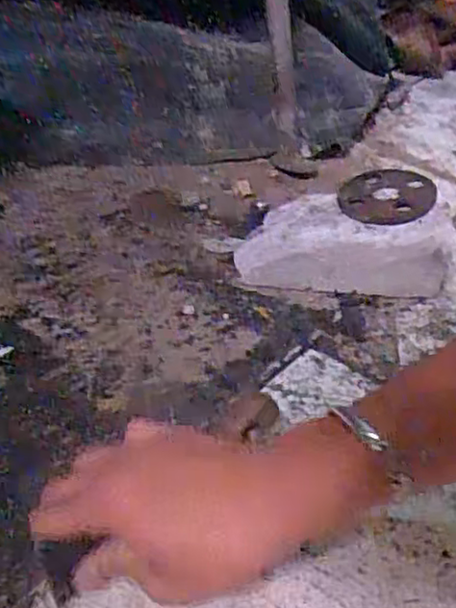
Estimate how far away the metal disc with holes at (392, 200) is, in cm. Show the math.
Opposite edges: (336, 197), (437, 197)
Actual span ≈ 8.2 cm
Span in the image = 437 − 336 = 101 px
Focal length ≈ 690 px
Distance = focal length × actual span / span in the image = 690 × 8.2 / 101 = 56.0 cm
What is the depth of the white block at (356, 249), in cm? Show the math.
Opposite edges: (236, 246), (448, 261)
Actual span ≈ 17.4 cm
Span in the image = √((448 − 236)² + (261 − 246)²) = 213 px
Distance = focal length × actual span / span in the image = 690 × 17.4 / 213 = 56.4 cm
